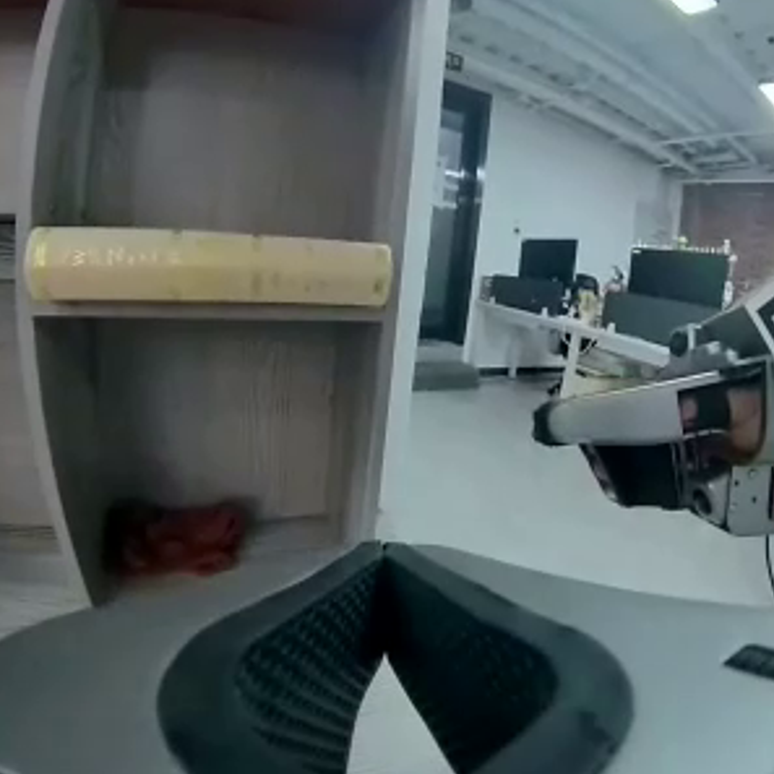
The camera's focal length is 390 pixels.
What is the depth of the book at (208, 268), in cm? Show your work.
Actual size ≈ 4.4 cm
Edges: (207, 307), (209, 234)
Size in the image = √((209 − 207)² + (307 − 234)²) = 73 px
Depth = focal length × actual size ÷ size in the image = 390 × 4.4 ÷ 73 = 23.5 cm
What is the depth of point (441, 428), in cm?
270.0
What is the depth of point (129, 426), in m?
0.367
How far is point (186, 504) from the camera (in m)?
0.412
